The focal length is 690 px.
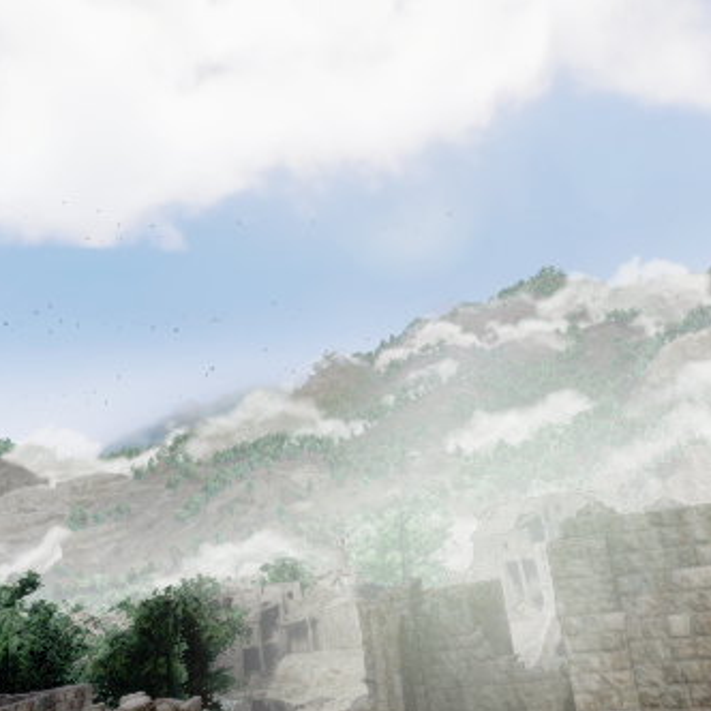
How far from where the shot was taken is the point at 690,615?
1359 cm

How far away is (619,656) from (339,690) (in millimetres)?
56321

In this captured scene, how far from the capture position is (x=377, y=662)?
37.5m

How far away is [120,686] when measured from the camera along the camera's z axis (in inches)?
1367

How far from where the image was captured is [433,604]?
26812 mm

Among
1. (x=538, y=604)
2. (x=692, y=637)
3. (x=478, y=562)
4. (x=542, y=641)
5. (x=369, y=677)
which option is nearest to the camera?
(x=692, y=637)

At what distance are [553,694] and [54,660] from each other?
24.9 metres

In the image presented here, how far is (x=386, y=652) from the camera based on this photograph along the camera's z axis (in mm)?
25934

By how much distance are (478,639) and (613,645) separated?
12860mm

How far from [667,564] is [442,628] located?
1392 centimetres

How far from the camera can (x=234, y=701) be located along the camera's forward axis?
77.0 metres

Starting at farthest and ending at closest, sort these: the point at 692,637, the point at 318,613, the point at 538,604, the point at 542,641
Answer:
1. the point at 318,613
2. the point at 538,604
3. the point at 542,641
4. the point at 692,637

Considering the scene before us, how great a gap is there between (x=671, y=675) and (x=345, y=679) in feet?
187

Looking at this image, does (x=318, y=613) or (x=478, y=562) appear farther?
(x=318, y=613)

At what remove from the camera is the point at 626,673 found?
542 inches

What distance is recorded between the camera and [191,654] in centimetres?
3618

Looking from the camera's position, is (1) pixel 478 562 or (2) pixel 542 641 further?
(1) pixel 478 562

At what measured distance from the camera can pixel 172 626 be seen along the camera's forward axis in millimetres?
35291

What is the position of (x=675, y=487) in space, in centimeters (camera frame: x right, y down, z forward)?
(2855, 1172, 5845)

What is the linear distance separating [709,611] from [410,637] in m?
15.0

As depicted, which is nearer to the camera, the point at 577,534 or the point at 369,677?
the point at 577,534

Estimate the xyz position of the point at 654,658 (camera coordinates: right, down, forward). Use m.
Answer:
(6.16, 6.15, 13.81)

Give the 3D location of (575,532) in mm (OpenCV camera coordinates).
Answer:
(4930, 3889, 14935)
